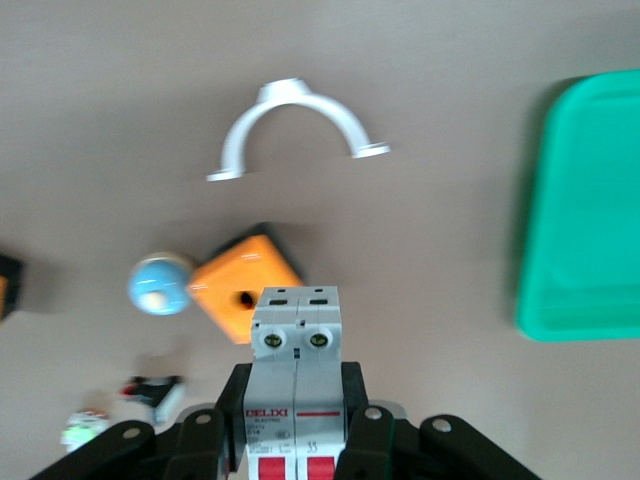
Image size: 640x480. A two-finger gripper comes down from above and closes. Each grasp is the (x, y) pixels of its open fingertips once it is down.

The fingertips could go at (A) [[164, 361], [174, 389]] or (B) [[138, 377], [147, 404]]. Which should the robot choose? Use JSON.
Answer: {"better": "B", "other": "finger_hits_object"}

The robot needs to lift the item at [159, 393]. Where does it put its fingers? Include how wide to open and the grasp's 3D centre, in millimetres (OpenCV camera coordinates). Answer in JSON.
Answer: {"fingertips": [[118, 396], [184, 394]], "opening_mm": 82, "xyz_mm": [-206, 185, 462]}

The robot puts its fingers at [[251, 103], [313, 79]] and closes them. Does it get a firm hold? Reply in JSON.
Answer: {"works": false, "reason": "finger_hits_object"}

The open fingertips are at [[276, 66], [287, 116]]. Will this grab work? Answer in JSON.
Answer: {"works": true}

